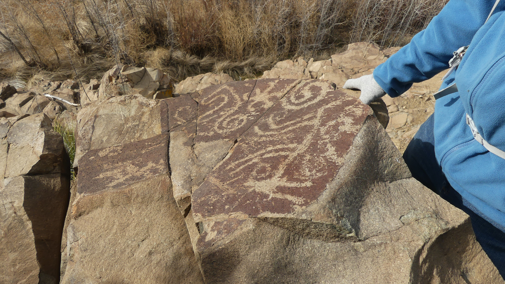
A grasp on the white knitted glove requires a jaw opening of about 10cm.
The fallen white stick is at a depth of 272cm.
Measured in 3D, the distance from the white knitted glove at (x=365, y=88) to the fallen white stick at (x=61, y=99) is 206cm.
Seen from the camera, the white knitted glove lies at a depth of 147cm.
